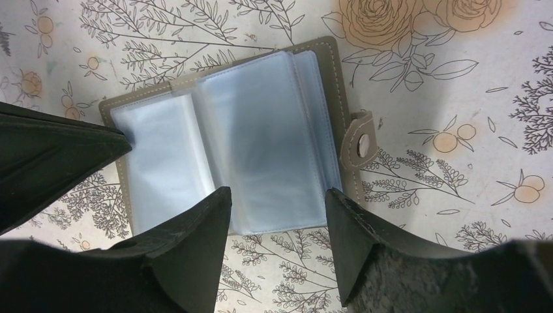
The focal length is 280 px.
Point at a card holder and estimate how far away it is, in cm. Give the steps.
Location: (261, 122)
Edges: (223, 68), (267, 231)
Size in the image = √((267 - 223)² + (231 - 68)²) = 169 px
Actual size ≈ 9.7 cm
Depth = focal length × actual size / size in the image = 280 × 9.7 / 169 = 16.1 cm
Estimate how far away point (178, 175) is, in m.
0.184
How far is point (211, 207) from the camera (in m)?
0.111
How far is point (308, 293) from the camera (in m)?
0.183
